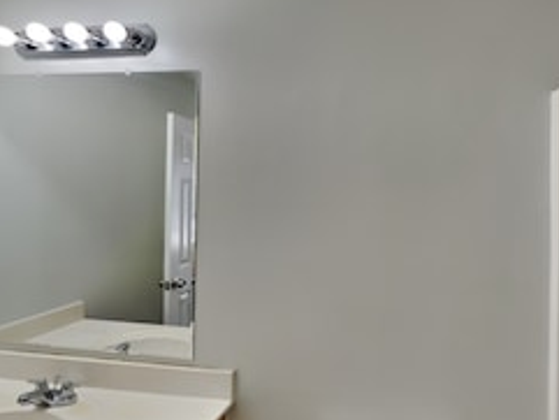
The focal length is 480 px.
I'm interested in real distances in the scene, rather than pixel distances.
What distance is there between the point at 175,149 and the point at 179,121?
3.7 inches

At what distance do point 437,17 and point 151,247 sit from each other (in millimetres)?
1204

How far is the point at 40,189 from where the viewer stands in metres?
1.99

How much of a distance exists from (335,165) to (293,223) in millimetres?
231

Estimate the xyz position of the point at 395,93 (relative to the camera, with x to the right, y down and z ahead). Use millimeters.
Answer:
(382, -354, 1478)

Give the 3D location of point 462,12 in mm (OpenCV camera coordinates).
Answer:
(574, -593, 1419)

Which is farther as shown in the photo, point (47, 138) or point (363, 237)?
point (47, 138)

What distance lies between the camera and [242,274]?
1.65m

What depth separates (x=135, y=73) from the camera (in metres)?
1.82

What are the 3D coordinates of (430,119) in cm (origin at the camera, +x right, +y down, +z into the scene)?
(48, -27, 144)

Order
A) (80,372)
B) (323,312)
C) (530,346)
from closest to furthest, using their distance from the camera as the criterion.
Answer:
(530,346) → (323,312) → (80,372)

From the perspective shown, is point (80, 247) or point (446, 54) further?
point (80, 247)

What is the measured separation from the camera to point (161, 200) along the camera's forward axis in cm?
178

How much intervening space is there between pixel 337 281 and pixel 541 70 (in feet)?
2.93

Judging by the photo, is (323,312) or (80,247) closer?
(323,312)

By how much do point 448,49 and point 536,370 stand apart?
39.6 inches

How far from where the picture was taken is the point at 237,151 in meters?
1.67

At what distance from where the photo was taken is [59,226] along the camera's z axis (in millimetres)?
1965

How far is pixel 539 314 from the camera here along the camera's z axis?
50.4 inches

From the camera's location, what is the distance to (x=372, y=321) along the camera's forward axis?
4.84 ft

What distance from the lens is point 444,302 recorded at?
4.56 feet

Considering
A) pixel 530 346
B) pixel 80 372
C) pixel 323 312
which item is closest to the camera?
pixel 530 346

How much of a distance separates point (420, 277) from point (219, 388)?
762 mm
